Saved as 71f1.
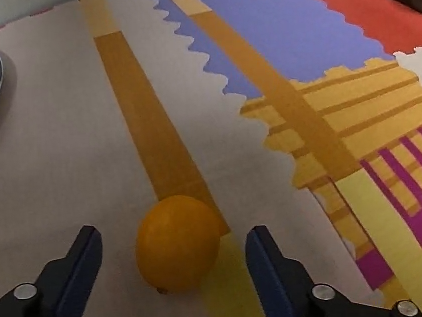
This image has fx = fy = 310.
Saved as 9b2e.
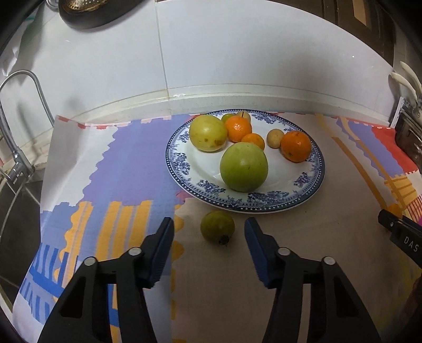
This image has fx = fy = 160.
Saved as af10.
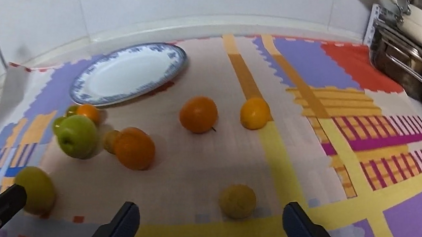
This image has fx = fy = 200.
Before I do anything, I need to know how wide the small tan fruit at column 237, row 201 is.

The width across the small tan fruit at column 237, row 201 works out to 1.2 in.

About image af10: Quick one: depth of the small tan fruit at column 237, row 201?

The small tan fruit at column 237, row 201 has a depth from the camera of 5.8 in.

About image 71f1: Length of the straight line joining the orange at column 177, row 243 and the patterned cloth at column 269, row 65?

distance from the orange at column 177, row 243 to the patterned cloth at column 269, row 65 is roughly 6.2 in

